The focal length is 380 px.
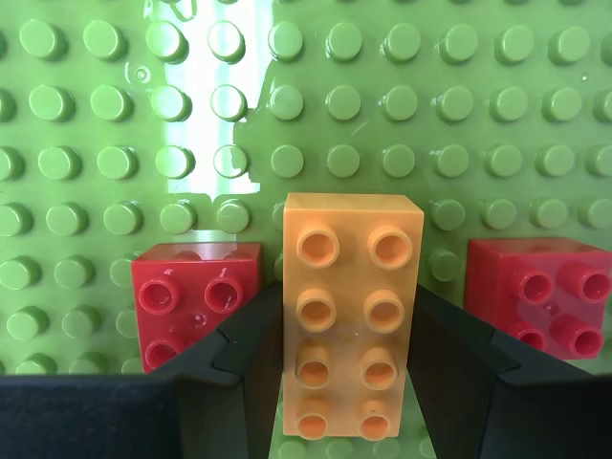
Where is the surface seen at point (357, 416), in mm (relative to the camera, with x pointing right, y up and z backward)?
(12, -51, -102)

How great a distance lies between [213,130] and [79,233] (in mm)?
51

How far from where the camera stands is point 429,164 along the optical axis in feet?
0.365

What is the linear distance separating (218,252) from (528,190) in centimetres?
9.4

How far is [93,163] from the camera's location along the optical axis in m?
0.108

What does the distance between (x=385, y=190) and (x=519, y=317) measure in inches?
2.03

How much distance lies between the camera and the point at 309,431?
0.101 m

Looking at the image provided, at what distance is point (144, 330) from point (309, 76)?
0.082m

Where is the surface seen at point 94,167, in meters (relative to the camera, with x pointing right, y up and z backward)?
(-0.063, 0.018, -0.109)

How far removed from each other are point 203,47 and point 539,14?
0.306 ft

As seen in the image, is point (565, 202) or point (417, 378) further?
point (565, 202)

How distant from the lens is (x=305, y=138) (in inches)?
4.27

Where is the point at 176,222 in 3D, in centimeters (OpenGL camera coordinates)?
(-4.0, 0.2, -11.1)

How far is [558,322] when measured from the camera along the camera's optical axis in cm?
10.4

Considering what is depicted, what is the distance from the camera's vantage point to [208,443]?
0.145ft

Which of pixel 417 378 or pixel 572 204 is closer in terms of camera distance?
pixel 417 378

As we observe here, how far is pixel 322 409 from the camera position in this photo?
9.9cm

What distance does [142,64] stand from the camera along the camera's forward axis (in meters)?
0.103

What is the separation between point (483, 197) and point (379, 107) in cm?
4.2

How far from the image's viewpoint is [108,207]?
0.110 metres

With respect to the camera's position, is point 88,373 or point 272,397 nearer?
point 272,397
